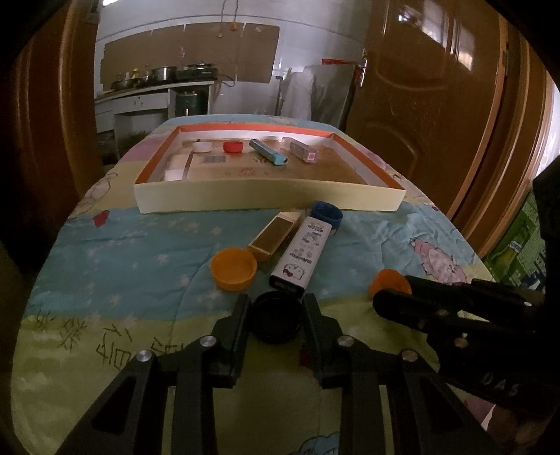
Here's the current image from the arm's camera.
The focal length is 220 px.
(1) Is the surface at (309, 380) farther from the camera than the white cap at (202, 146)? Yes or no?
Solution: no
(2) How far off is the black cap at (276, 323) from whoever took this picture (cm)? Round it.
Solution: 11 cm
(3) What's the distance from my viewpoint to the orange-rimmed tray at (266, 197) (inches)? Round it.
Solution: 8 in
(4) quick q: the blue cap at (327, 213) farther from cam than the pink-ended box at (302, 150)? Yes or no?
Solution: no
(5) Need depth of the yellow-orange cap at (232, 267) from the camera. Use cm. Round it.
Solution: 14 cm
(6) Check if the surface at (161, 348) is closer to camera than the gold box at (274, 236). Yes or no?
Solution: yes
